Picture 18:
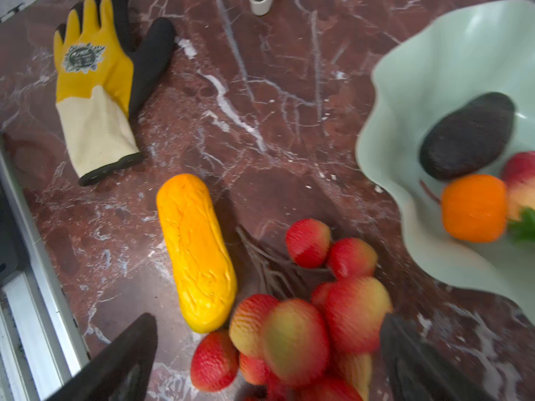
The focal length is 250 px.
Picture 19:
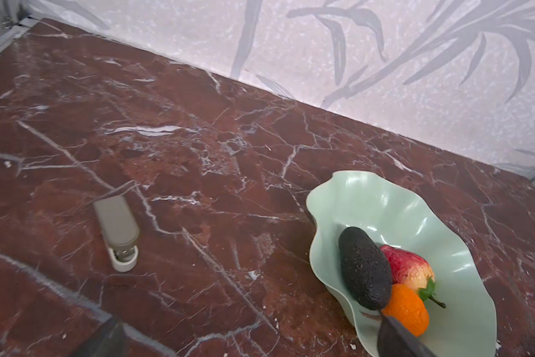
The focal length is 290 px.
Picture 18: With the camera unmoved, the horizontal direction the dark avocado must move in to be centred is left.
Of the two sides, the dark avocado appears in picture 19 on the right.
